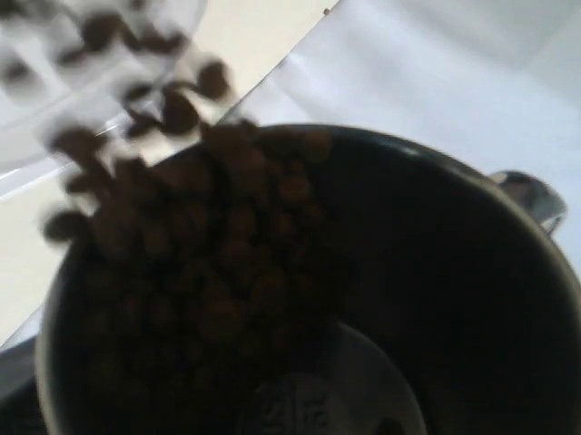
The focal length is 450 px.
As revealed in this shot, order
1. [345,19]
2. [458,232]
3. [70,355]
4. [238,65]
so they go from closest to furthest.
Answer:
[70,355] < [458,232] < [238,65] < [345,19]

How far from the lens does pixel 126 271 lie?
0.303 feet

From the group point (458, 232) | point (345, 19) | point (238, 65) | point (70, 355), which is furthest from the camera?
point (345, 19)

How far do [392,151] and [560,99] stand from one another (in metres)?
0.499

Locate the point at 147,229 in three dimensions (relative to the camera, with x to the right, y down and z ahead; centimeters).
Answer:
(-3.0, 0.6, 9.5)

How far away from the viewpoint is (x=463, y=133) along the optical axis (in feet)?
1.674

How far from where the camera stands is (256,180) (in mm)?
105

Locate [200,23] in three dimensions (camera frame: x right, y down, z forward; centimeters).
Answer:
(-8.0, -15.8, 40.3)

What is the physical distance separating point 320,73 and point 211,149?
1.569 ft

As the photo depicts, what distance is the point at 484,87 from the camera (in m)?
0.521

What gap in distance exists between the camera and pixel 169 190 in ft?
0.317

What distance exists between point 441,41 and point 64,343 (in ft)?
1.833

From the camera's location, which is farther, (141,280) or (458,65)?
(458,65)

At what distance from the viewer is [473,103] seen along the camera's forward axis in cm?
51.8

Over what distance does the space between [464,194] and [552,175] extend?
458mm

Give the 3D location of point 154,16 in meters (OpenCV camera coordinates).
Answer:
(-0.105, -0.142, 0.352)

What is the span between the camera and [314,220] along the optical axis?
114mm

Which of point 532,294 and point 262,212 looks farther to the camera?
point 262,212

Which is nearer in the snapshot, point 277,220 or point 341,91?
point 277,220

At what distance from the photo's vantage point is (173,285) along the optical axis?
10.0cm

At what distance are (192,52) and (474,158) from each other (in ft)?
1.051

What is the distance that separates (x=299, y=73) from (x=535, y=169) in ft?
0.950

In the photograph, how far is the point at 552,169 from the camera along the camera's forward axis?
1.589ft
